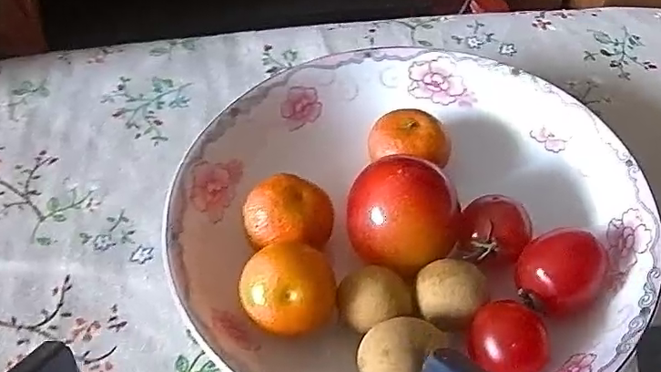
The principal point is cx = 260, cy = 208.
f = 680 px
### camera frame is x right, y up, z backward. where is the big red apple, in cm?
[4.9, 0.0, -22.6]

